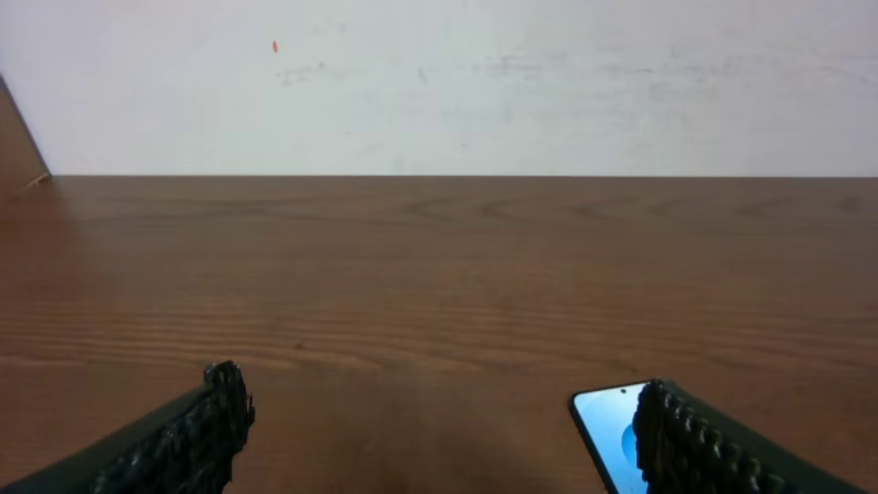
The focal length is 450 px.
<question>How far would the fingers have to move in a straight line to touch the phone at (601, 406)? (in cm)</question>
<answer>The gap is 22.4 cm.</answer>
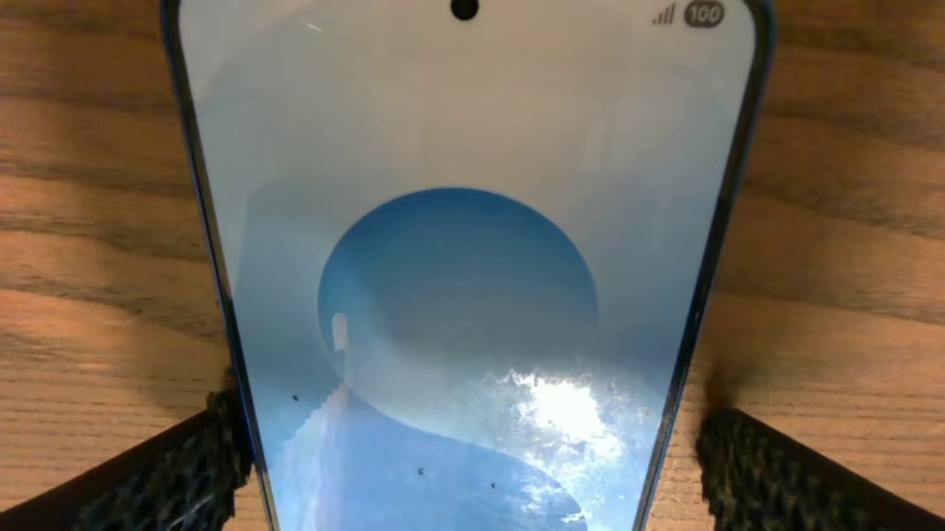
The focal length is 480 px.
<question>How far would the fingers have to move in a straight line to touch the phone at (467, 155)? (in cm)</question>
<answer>The gap is 5.8 cm.</answer>
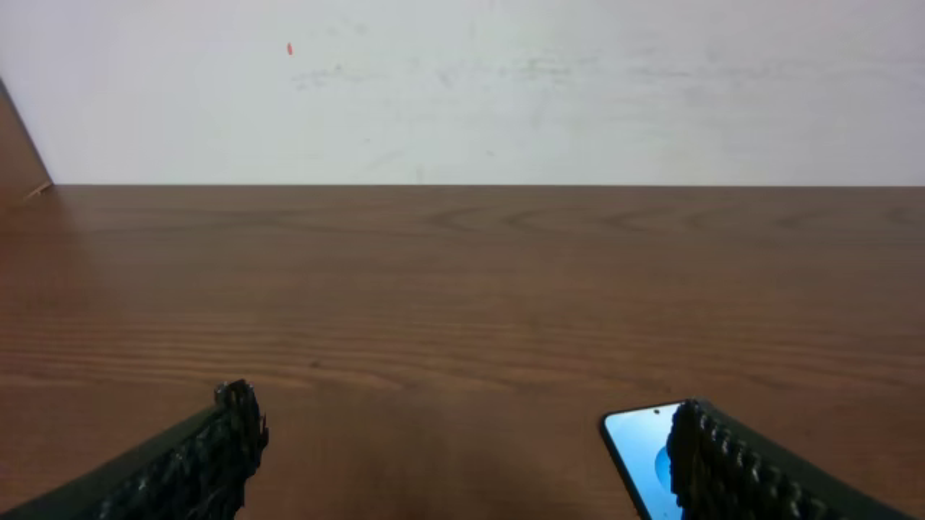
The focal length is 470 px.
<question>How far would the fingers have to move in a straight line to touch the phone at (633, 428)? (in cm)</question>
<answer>The gap is 22.4 cm.</answer>
